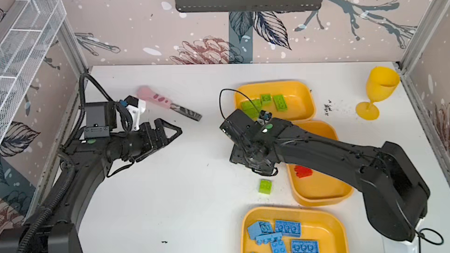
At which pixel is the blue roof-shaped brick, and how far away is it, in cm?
(256, 229), 83.1 cm
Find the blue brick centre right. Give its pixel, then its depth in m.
(301, 247), 0.813 m
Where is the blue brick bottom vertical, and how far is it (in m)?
(265, 238), 0.823 m
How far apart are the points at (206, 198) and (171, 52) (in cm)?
57.0
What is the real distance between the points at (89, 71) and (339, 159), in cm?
102.5
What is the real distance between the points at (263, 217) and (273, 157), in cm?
27.0
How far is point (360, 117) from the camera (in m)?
1.100
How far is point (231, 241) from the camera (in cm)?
84.4
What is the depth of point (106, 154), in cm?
63.3
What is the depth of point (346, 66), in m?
1.261
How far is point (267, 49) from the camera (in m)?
1.252
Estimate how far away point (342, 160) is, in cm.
54.8
